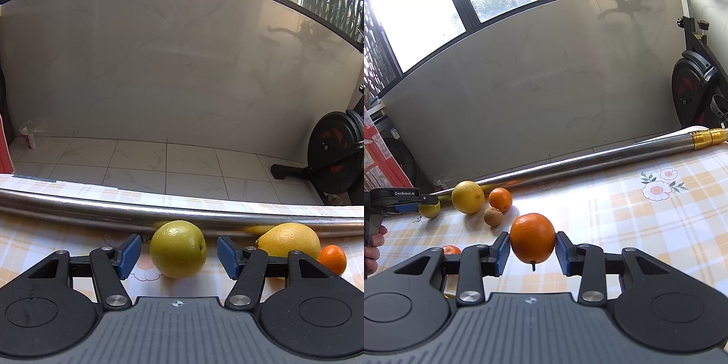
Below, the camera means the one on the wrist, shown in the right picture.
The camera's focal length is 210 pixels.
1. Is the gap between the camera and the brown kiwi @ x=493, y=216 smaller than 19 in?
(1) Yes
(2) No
(1)
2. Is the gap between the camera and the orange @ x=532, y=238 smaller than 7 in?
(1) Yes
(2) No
(1)
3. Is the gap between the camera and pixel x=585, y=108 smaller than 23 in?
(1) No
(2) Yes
(1)
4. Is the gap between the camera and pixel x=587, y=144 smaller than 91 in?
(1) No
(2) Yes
(2)
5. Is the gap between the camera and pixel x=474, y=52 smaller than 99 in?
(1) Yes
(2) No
(1)
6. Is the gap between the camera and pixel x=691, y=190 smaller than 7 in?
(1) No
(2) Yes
(1)
